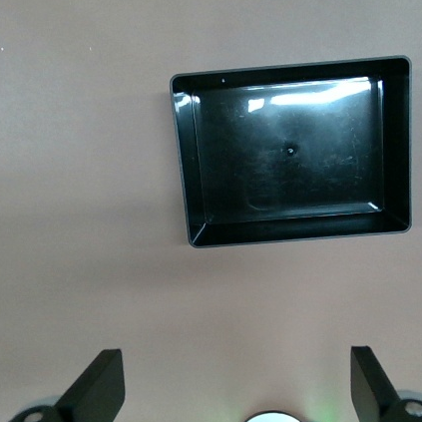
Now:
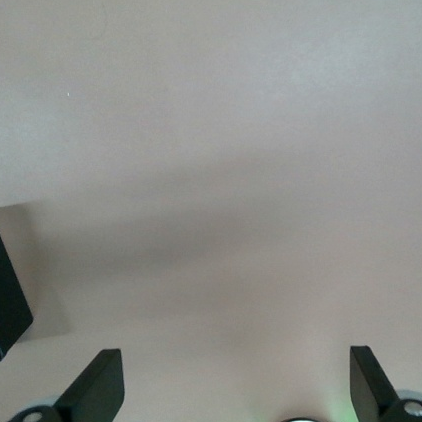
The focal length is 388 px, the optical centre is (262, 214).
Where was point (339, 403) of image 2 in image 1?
[317, 400]
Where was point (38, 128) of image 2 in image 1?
[54, 78]
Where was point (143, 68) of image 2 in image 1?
[168, 33]
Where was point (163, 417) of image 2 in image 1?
[133, 396]
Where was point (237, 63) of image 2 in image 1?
[262, 42]
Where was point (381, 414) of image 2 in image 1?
on the gripper
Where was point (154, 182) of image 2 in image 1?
[162, 148]
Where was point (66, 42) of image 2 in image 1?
out of view
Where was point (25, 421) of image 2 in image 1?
on the gripper
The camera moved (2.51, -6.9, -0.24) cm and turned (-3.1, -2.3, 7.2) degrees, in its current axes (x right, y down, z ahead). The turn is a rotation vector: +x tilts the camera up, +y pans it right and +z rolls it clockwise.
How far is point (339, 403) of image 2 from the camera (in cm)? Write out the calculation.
In image 1: (317, 400)
Lens distortion: small
With the camera's turn undone = (317, 400) rotated by (3.1, 2.3, -7.2) degrees = (353, 367)
Parallax in y = 367 − 403 = -36 px
Pixels from centre = 367 − 214 = 153 px
Depth = (focal length × move down − pixels from centre × move ahead) / parallax = (388 × (-6.9) − 153 × (-0.24)) / (-36) = (-2677.2 − (-36.72)) / (-36) = -2640.48 / (-36) = 73.3 cm
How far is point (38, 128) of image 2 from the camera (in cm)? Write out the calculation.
In image 1: (54, 78)
Lens distortion: small
With the camera's turn undone = (54, 78) rotated by (3.1, 2.3, -7.2) degrees = (53, 84)
Parallax in y = 84 − 128 = -44 px
Pixels from centre = 84 − 214 = -130 px
Depth = (focal length × move down − pixels from centre × move ahead) / parallax = (388 × (-6.9) − (-130) × (-0.24)) / (-44) = (-2677.2 − 31.2) / (-44) = -2708.4 / (-44) = 61.6 cm
